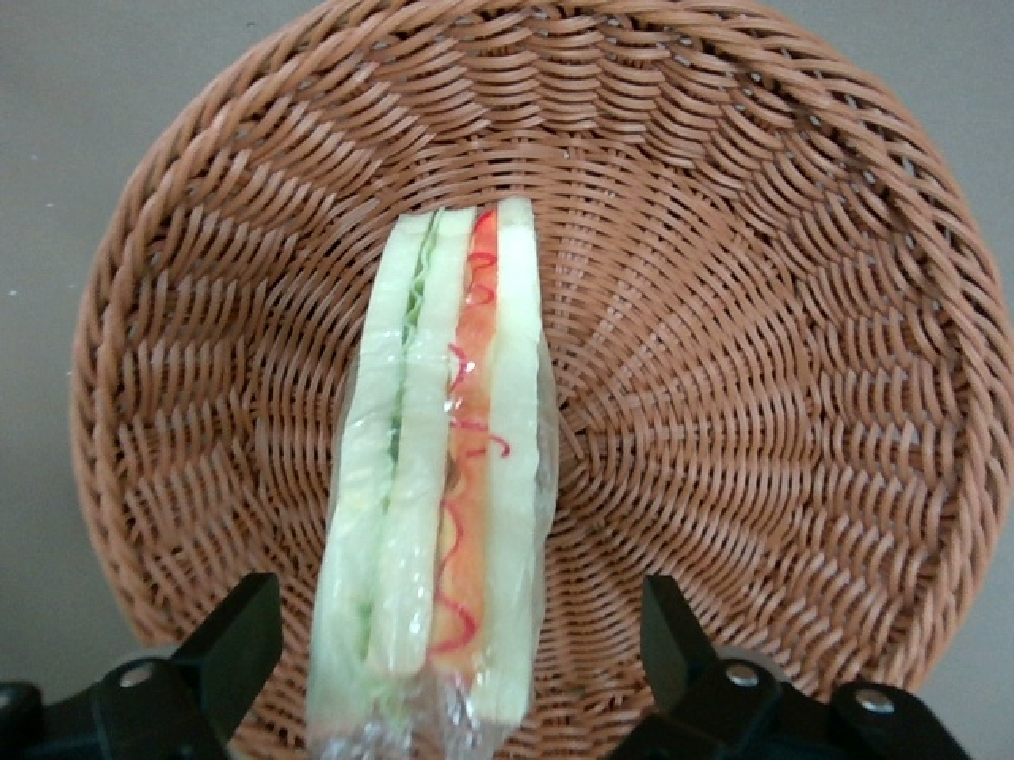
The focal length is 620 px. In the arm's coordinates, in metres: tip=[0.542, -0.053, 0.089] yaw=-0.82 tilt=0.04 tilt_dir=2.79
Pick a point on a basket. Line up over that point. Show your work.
Basket: at (780, 333)
Where the gripper would land: (465, 584)
Error right in the picture: about 0.108 m
Error up in the picture: about 0.060 m
Picture right, in the arm's axes = (cos(yaw), sin(yaw)) = (cos(-0.82), sin(-0.82)) = (0.682, -0.731)
Picture up, in the arm's axes = (-sin(yaw), cos(yaw)) = (0.731, 0.682)
Move = error right * picture right + error up * picture up = 0.108 * (0.682, -0.731) + 0.060 * (0.731, 0.682) = (0.118, -0.038) m
New position = tip + move = (0.542, -0.053) + (0.118, -0.038) = (0.660, -0.091) m
Distance to move = sqrt(0.118^2 + (-0.038)^2) = 0.124 m
Lined up already (within 0.02 m)? 0.124 >= 0.02, so no
